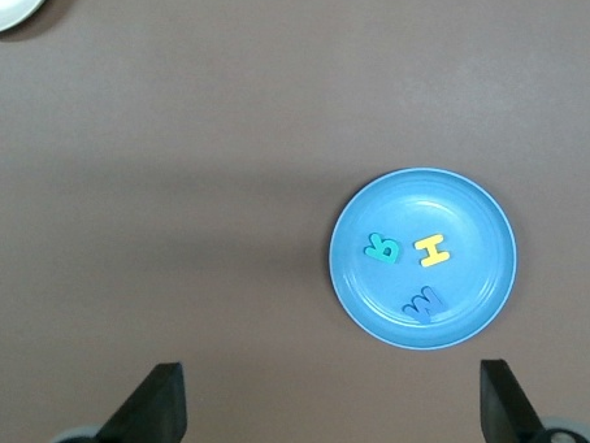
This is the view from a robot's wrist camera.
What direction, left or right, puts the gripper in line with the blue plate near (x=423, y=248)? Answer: Right.
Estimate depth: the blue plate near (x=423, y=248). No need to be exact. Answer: 55 centimetres.
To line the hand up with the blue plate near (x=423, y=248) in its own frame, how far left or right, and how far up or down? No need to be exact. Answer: Right by 8 centimetres, down by 5 centimetres.
